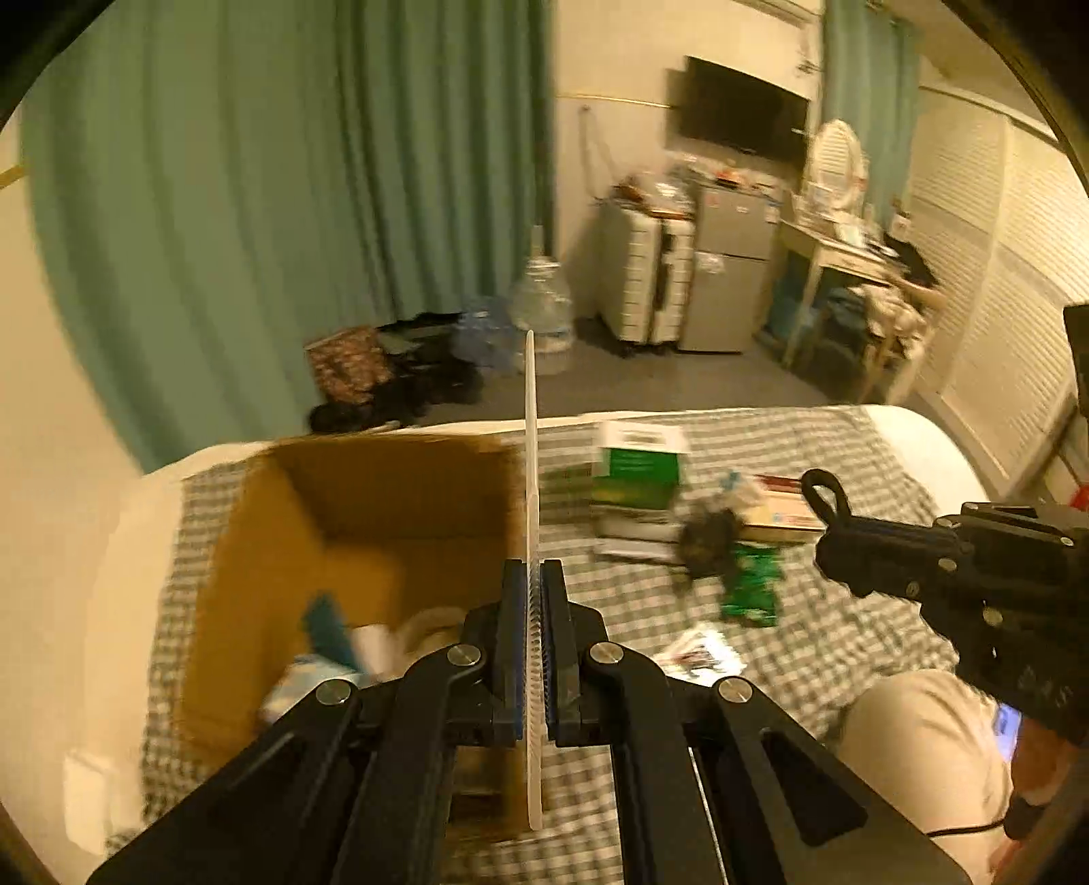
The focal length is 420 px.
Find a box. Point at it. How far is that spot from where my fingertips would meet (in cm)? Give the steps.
Where the fingertips would meet: at (527, 575), depth: about 13.1 cm
Box: at (637, 465), depth: about 39.1 cm
Forward = object depth - fingertip depth = 39.1 - 13.1 = 26.0 cm
Right of the fingertips: about 10.5 cm
Down from the fingertips: about -3.5 cm
Distance = sqrt(forward^2 + right^2 + down^2) = sqrt(26.0^2 + 10.5^2 + (-3.5)^2) = 28.3 cm
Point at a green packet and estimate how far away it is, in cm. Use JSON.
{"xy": [750, 597], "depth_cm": 35.7}
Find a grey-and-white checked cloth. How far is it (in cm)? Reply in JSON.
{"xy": [834, 643], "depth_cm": 31.8}
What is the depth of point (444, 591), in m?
0.38
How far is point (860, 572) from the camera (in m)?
0.11
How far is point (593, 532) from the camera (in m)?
0.43
